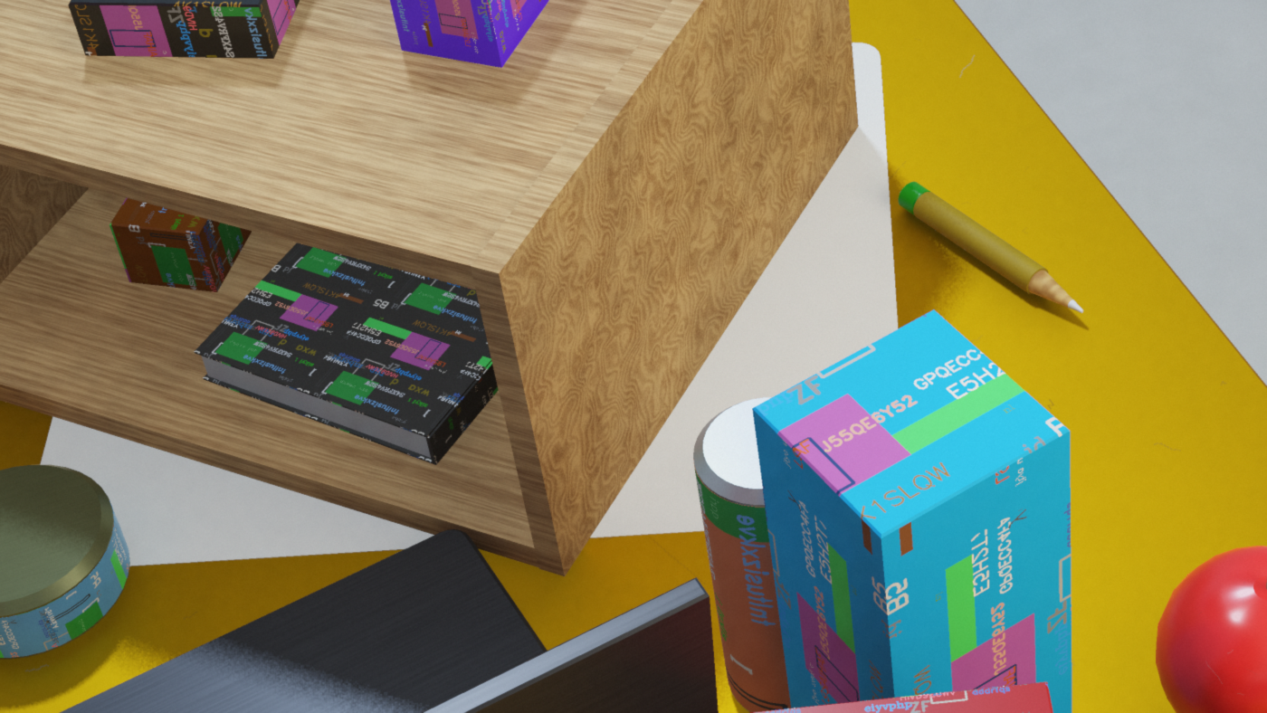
> The marker located at (983, 244) — depth in inches?
Approximately 45.6 inches
> What's the distance to the spot at (1021, 631) from the camera position in inches?
Approximately 34.3 inches
> What is the depth value of the spot at (326, 211) in inches?
Approximately 38.7 inches
> I want to know how far the spot at (592, 609) is from the camera. Measure in inches.
Approximately 41.3 inches
> Tell me how much more distant the spot at (509, 603) is than the spot at (920, 509). Measure in inches.
Approximately 9.3 inches
> Does the spot at (82, 361) fall at a range of less than 99 inches from the camera?
Yes
> How far does the marker located at (983, 244) sit from the spot at (82, 361) in inches?
Approximately 16.3 inches
